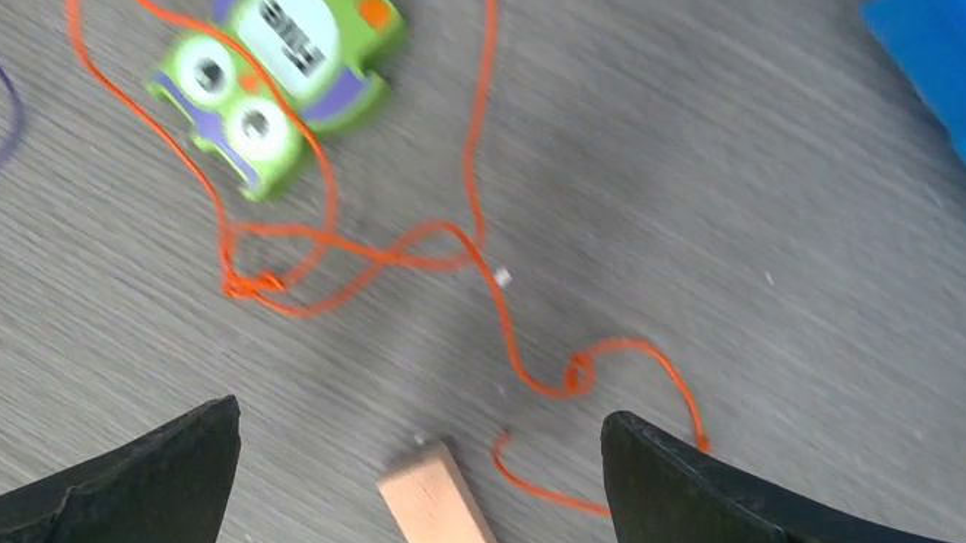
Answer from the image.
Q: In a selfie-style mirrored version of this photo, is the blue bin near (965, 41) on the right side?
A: no
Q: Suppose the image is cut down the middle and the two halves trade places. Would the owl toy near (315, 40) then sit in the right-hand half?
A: yes
